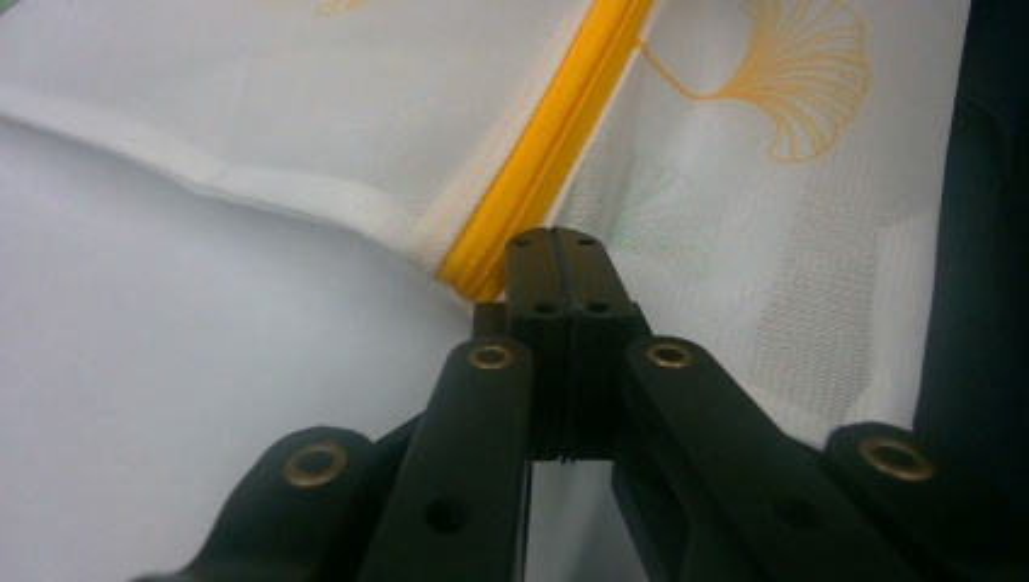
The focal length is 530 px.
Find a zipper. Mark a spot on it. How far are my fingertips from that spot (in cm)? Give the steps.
Where the fingertips would meet: at (561, 300), depth: about 11.2 cm
Zipper: at (571, 124), depth: about 11.8 cm
Forward = object depth - fingertip depth = 11.8 - 11.2 = 0.6 cm
Right of the fingertips: about 0.3 cm
Down from the fingertips: about -3.9 cm
Total distance = sqrt(forward^2 + right^2 + down^2) = sqrt(0.6^2 + 0.3^2 + (-3.9)^2) = 4.0 cm
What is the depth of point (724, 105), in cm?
12.8
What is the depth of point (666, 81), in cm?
13.3
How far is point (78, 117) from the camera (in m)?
0.145
